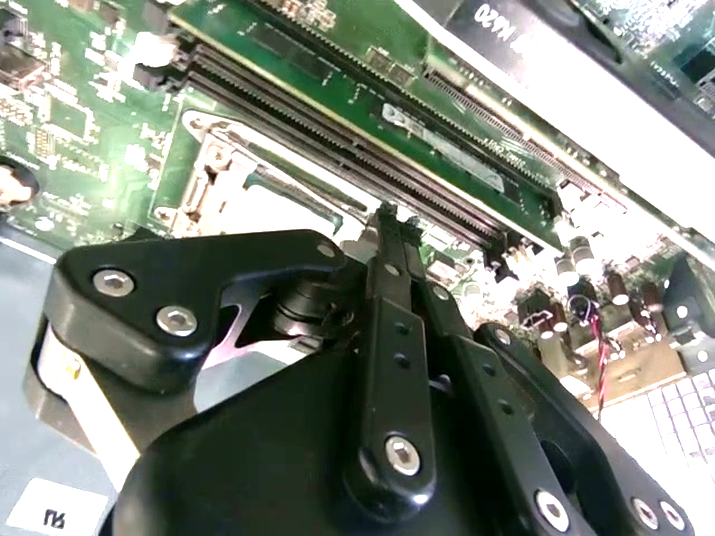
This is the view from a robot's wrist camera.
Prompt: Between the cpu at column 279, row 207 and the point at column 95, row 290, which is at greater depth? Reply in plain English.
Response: I'd go with the cpu at column 279, row 207.

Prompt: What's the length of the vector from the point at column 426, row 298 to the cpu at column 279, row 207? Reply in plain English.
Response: Approximately 0.085 m.

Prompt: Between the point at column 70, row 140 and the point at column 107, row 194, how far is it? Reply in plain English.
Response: Just about 0.028 m.

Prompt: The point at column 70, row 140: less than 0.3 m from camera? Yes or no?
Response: Yes

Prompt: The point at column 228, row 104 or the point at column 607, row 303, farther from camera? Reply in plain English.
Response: I'd go with the point at column 607, row 303.

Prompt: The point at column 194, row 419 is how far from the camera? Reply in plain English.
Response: 0.062 m.

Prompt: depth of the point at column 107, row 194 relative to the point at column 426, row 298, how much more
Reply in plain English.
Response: Estimated 0.082 m.

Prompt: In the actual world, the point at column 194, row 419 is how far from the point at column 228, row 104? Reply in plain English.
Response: Roughly 0.121 m.

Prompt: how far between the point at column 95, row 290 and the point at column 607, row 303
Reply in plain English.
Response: 0.206 m

